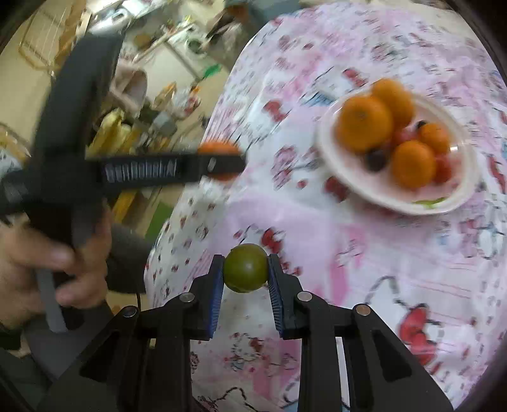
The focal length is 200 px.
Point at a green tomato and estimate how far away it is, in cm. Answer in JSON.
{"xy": [245, 265], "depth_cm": 11.1}
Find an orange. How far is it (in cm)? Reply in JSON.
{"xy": [363, 126], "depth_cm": 14.9}
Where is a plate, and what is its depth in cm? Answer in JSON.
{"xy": [363, 179], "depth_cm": 16.5}
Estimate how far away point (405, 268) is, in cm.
11.4
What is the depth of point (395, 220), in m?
0.14
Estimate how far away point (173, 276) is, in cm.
20.3
